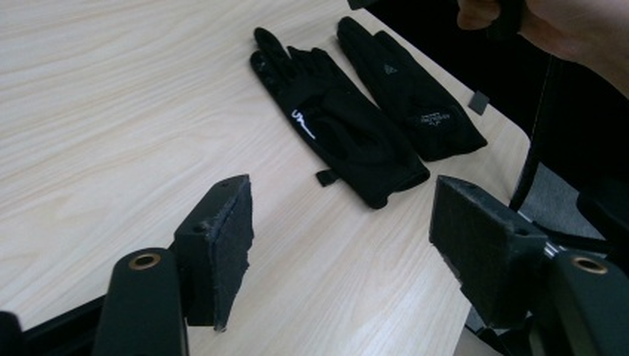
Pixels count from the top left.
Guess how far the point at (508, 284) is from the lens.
7.0 centimeters.

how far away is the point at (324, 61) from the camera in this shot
33.4 centimeters.

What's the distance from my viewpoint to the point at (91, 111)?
23.4 centimeters.

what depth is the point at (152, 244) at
20.0 centimeters.

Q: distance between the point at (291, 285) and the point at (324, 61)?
22.8 centimeters.

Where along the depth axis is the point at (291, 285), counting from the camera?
21.4 centimeters.

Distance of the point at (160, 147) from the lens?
23.7 centimeters.

